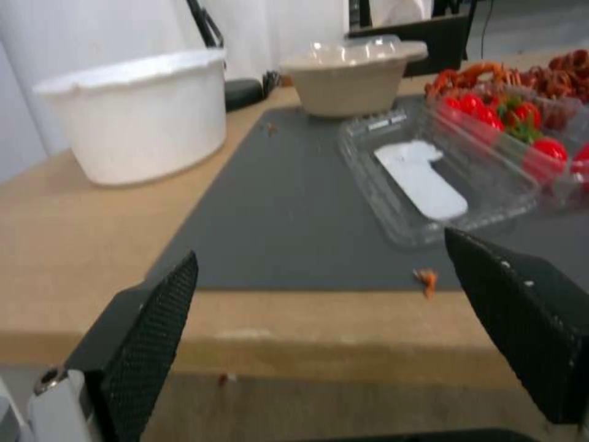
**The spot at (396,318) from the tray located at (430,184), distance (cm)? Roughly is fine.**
Best guess: 12cm.

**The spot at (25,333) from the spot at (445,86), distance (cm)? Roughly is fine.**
Best guess: 47cm.

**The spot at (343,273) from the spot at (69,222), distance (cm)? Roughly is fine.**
Best guess: 28cm.

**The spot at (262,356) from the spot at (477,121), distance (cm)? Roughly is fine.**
Best guess: 26cm.

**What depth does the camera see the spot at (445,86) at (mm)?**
394mm from the camera.

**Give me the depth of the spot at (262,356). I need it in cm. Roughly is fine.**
17cm.

